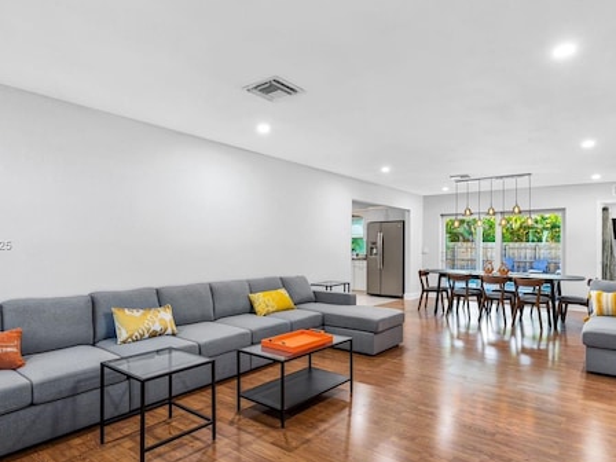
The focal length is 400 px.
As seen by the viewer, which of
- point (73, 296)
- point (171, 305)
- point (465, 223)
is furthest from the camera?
point (465, 223)

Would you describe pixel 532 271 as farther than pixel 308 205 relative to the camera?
Yes

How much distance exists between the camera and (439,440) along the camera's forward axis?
2798 millimetres

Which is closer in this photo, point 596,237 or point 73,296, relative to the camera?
point 73,296

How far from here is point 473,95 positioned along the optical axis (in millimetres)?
3595

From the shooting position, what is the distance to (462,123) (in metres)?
4.37

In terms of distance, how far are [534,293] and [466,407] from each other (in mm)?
4310

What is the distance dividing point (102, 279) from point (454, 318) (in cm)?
591

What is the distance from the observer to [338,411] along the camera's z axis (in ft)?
10.6

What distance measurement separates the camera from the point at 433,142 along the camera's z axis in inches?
202

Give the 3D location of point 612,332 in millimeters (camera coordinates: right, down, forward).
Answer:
(3045, 1028, 4304)

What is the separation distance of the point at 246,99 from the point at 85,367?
99.6 inches

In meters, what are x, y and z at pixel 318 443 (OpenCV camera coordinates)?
(0.06, 1.44, 2.70)

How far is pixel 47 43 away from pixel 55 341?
2216 mm

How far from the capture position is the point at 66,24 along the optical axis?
231cm

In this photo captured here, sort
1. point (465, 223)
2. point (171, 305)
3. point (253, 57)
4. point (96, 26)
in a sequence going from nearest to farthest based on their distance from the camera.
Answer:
point (96, 26), point (253, 57), point (171, 305), point (465, 223)

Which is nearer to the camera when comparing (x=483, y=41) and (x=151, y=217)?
(x=483, y=41)

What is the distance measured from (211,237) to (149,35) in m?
2.76

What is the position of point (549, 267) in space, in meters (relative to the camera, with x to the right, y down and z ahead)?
(5.23, 0.82, 9.28)

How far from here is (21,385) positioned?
2.37 m

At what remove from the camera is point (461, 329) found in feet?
21.1

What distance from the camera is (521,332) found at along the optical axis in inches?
249

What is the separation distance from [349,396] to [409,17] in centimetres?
291
